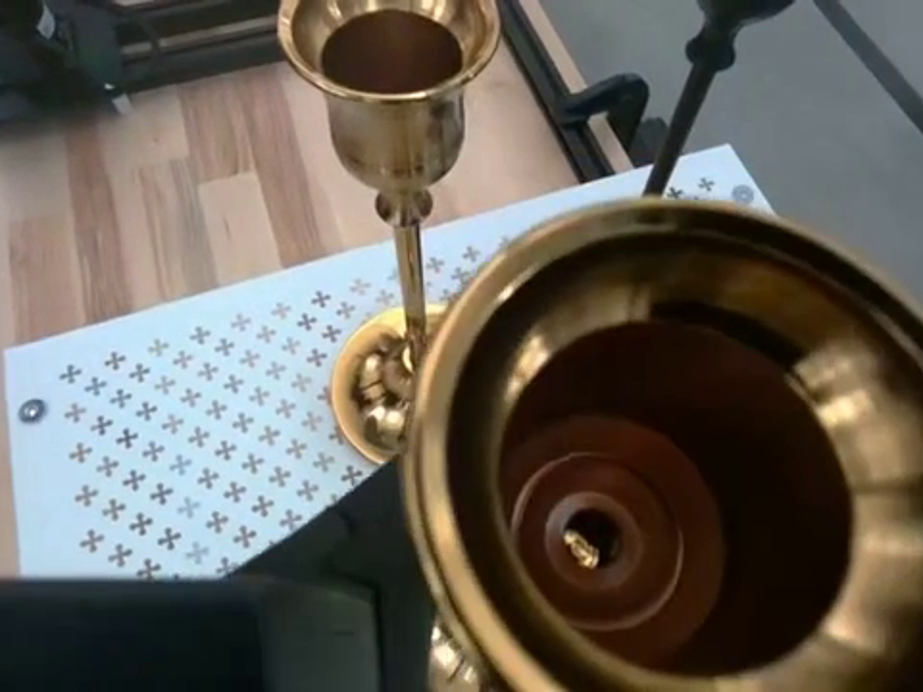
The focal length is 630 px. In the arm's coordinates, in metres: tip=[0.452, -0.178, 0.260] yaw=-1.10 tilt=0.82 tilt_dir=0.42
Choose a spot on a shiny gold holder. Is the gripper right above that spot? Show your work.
Shiny gold holder: pixel (389, 54)
Where the gripper would land: (539, 456)
Gap right in the picture ≈ -0.026 m
Gap up in the picture ≈ 0.056 m
Picture right, in the arm's axes = (cos(yaw), sin(yaw)) = (cos(-1.10), sin(-1.10)) = (0.454, -0.891)
Picture up, in the arm's axes = (-sin(yaw), cos(yaw)) = (0.891, 0.454)
Move = gap right · picture right + gap up · picture up = -0.026 · (0.454, -0.891) + 0.056 · (0.891, 0.454) = (0.038, 0.049) m
New position = tip + move = (0.452, -0.178) + (0.038, 0.049) = (0.490, -0.129) m
Distance to move = √(0.038² + 0.049²) = 0.062 m
Lined up (within 0.02 m)? 0.062 ≥ 0.02, so no
